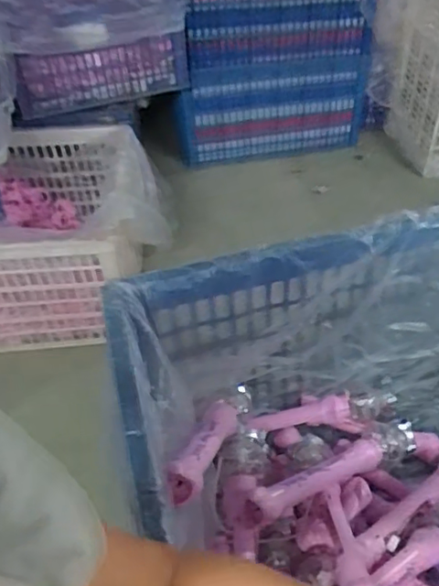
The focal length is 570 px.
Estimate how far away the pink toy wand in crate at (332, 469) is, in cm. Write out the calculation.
Endpoints: (256, 507), (411, 431)
True span ≈ 27.6 cm
Span in pixels = √((411 − 256)² + (507 − 431)²) = 173 px
Depth = focal length × true span / span in pixels = 570 × 27.6 / 173 = 90.9 cm
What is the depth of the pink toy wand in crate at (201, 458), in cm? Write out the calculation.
Endpoints: (233, 404), (173, 502)
True span ≈ 15.8 cm
Span in pixels = √((233 − 173)² + (502 − 404)²) = 115 px
Depth = focal length × true span / span in pixels = 570 × 15.8 / 115 = 78.3 cm
